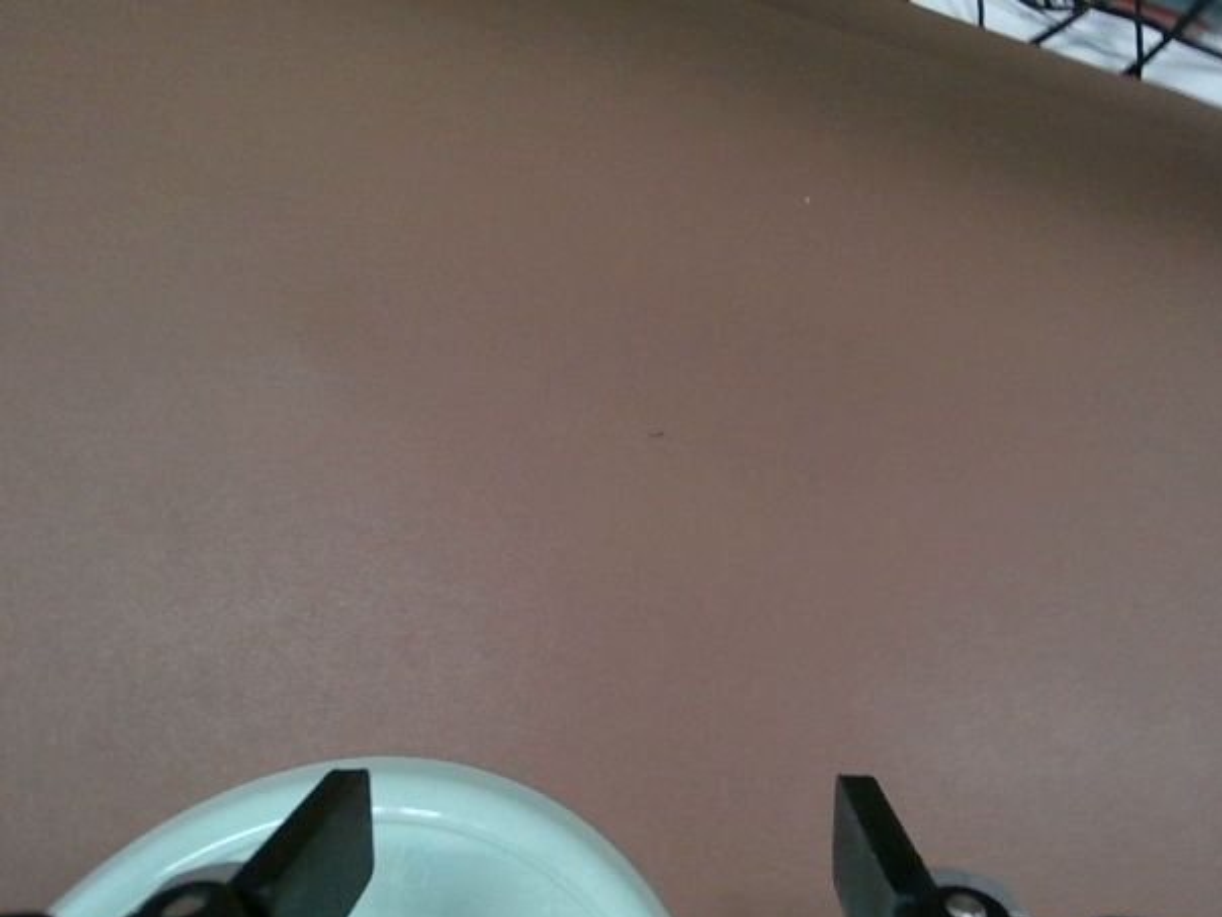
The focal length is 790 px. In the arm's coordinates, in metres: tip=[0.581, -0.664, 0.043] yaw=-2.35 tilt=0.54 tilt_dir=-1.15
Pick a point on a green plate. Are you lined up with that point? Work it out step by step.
Green plate: at (466, 891)
Where the gripper would land: (573, 802)
Error right in the image ≈ -0.027 m
Error up in the image ≈ -0.021 m
Image right, in the arm's axes = (cos(yaw), sin(yaw)) = (cos(-2.35), sin(-2.35)) = (-0.703, -0.711)
Image up, in the arm's axes = (-sin(yaw), cos(yaw)) = (0.711, -0.703)
Move = error right * image right + error up * image up = -0.027 * (-0.703, -0.711) + (-0.021) * (0.711, -0.703) = (0.004, 0.034) m
Goal = tip + move = (0.581, -0.664) + (0.004, 0.034) = (0.585, -0.630) m
Distance to move = sqrt(0.004^2 + 0.034^2) = 0.034 m
Lined up (within 0.02 m)? 0.034 >= 0.02, so no
